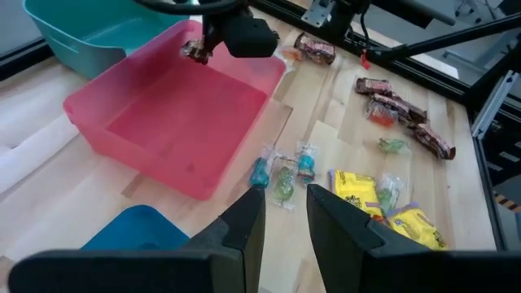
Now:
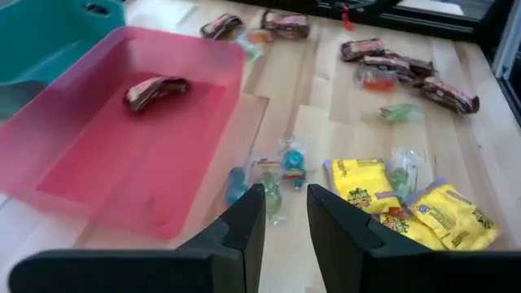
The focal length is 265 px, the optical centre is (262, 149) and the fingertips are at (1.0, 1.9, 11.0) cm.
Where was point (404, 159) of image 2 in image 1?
[391, 182]
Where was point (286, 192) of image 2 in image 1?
[297, 186]
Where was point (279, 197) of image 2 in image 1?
[292, 189]
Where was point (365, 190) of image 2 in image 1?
[358, 198]
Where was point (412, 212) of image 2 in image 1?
[389, 222]
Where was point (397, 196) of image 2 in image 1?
[381, 208]
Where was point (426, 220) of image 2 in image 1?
[398, 230]
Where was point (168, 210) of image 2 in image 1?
[204, 177]
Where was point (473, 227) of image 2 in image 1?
[431, 243]
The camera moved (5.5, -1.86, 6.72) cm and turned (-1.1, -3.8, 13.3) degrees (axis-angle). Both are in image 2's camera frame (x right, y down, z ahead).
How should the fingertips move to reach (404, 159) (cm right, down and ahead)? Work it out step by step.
In image 1: (391, 182)
Lens distortion: small
With the camera's turn undone = (391, 182) rotated by (1.1, 3.8, -13.3) degrees = (417, 144)
Parallax in y = 144 − 159 = -15 px
Pixels from centre = 144 − 149 = -5 px
Depth = (focal length × move down − pixels from centre × move ahead) ÷ parallax = (265 × (-1.86) − (-5) × 6.72) ÷ (-15) = (-492.9 − (-33.6)) ÷ (-15) = -459.3 ÷ (-15) = 30.6 cm
Right of the camera ≈ 16.5 cm
Down from the camera ≈ 1.3 cm
Offset = (right, down, depth) − fingertips = (16.5, 1.3, 30.6) − (1.0, 1.9, 11.0) = (15.5, -0.6, 19.6) cm
Between the fingers? no
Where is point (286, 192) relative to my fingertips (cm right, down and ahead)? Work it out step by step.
In image 1: (297, 186)
Lens distortion: small
With the camera's turn undone = (297, 186) rotated by (1.1, 3.8, -13.3) degrees = (322, 170)
Parallax in x = 322 − 286 = 36 px
Pixels from centre = 322 − 262 = 60 px
Depth = (focal length × move right − pixels from centre × move ahead) ÷ parallax = (265 × 5.5 − 60 × 6.72) ÷ 36 = (1457.5 − 403.2) ÷ 36 = 1054.3 ÷ 36 = 29.3 cm
Right of the camera = (x − centre x) × depth ÷ focal length = (286 − 262) × 29.3 ÷ 265 = 2.7 cm
Down from the camera = (y − centre y) × depth ÷ focal length = (192 − 149) × 29.3 ÷ 265 = 4.8 cm
Offset = (right, down, depth) − fingertips = (2.7, 4.8, 29.3) − (1.0, 1.9, 11.0) = (1.7, 2.9, 18.3) cm
Between the fingers? no
